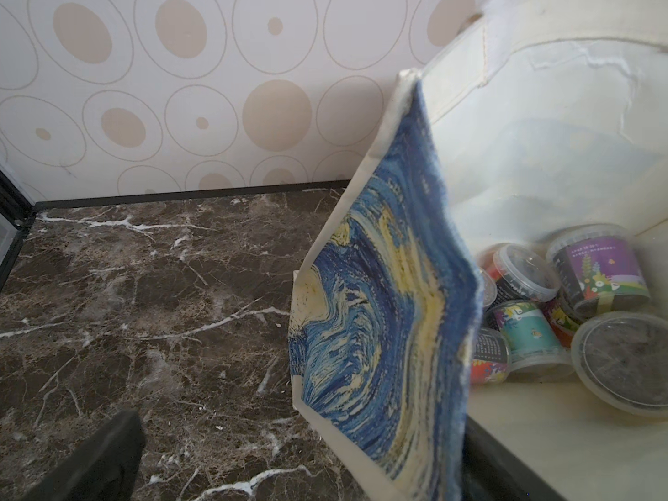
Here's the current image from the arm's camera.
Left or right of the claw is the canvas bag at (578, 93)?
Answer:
Right.
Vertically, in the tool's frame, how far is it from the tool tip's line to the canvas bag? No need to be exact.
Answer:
Up 85 millimeters.
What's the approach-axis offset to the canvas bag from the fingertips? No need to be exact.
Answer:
194 millimeters.
